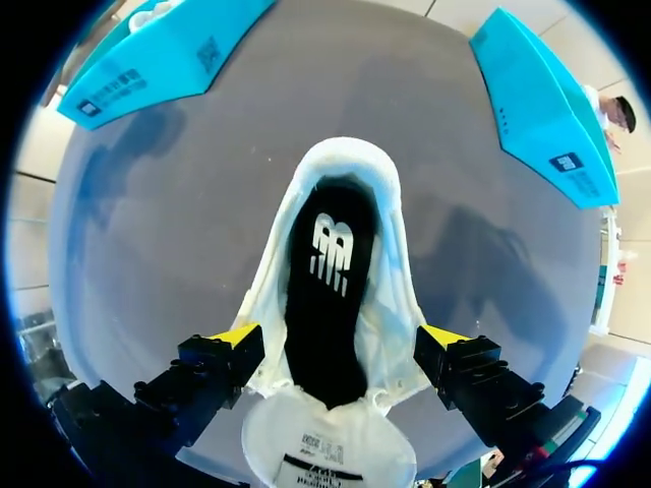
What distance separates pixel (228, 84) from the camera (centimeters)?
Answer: 17.9 cm.
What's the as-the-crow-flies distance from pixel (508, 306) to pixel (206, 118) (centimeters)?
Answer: 45.5 cm.
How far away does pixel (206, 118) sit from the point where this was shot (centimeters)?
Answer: 17.8 cm.
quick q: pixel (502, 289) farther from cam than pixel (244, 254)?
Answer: Yes.
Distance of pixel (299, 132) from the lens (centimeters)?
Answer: 19.1 cm.
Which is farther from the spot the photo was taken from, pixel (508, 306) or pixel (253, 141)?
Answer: Pixel (508, 306).
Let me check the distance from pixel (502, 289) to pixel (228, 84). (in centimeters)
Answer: 44.0 cm.
